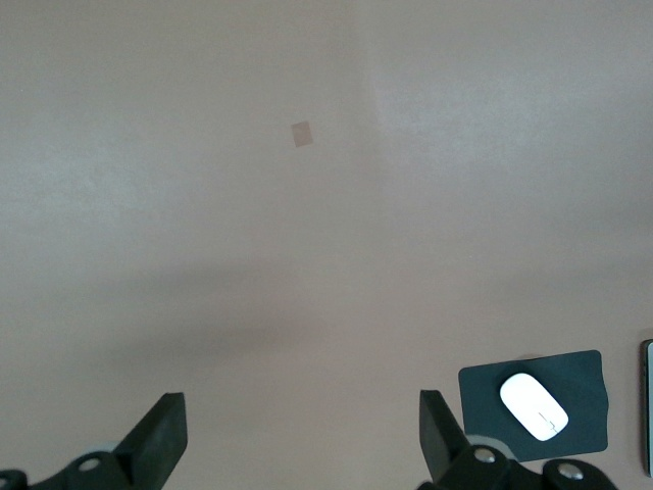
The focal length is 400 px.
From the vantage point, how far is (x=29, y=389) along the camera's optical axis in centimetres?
57.6

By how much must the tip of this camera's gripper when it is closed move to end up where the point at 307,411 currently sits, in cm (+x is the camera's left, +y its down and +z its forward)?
(2.2, 17.6, 41.4)

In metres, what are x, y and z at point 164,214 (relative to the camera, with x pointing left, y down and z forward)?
(0.225, -0.047, 0.537)

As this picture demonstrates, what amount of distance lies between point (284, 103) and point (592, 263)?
1.552 ft

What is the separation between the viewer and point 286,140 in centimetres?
52.1

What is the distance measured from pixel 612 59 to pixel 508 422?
1.680ft

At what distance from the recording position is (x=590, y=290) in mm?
548

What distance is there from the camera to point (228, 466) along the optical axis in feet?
1.94

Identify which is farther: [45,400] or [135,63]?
[45,400]

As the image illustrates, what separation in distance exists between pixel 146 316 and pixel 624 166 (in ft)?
2.25

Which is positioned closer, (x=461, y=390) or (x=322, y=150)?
(x=322, y=150)

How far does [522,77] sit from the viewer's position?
19.98 inches

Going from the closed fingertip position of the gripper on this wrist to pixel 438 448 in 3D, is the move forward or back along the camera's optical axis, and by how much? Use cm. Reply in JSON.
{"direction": "back", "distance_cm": 4.2}

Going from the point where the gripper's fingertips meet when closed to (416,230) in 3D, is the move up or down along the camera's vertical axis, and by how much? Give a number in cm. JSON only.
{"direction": "up", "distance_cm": 8.8}

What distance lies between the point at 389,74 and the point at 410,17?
7.3 cm

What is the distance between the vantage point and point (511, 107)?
513 millimetres

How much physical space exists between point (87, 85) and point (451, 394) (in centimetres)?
65.5

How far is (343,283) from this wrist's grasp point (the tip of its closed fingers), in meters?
0.39

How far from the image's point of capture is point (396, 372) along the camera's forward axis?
0.57 m

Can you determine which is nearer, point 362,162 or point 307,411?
point 362,162

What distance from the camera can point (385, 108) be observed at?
20.26 inches

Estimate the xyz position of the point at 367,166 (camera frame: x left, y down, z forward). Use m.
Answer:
(-0.051, -0.110, 0.526)

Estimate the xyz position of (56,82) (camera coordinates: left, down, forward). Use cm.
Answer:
(35.7, -21.8, 51.2)

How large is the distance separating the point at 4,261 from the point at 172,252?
0.24 m

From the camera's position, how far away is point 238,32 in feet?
1.64
